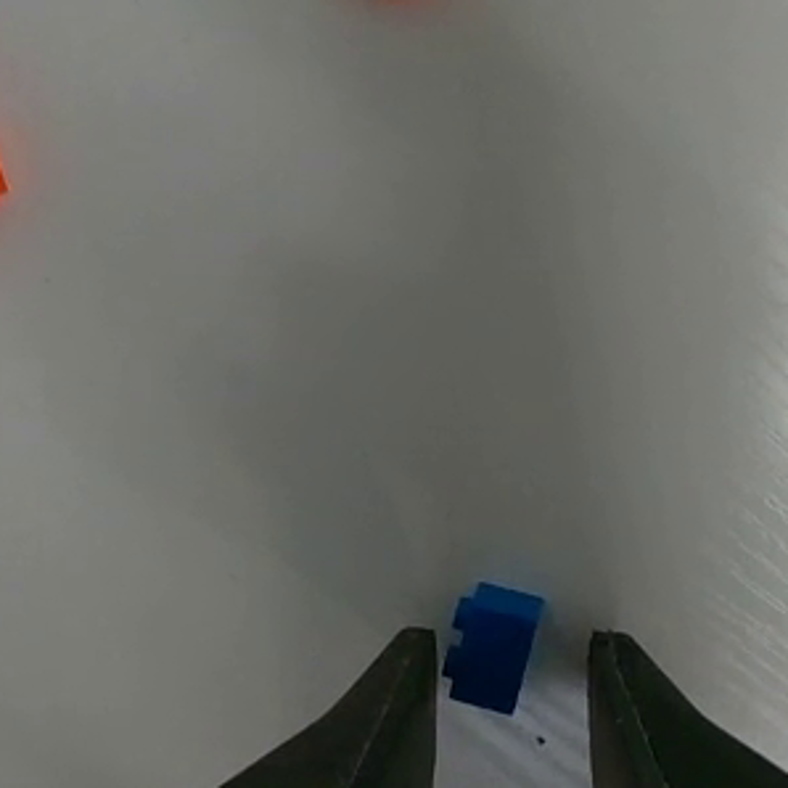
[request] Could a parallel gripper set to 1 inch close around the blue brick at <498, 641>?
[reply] yes
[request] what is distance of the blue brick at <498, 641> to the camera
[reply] Its depth is about 14.6 centimeters.
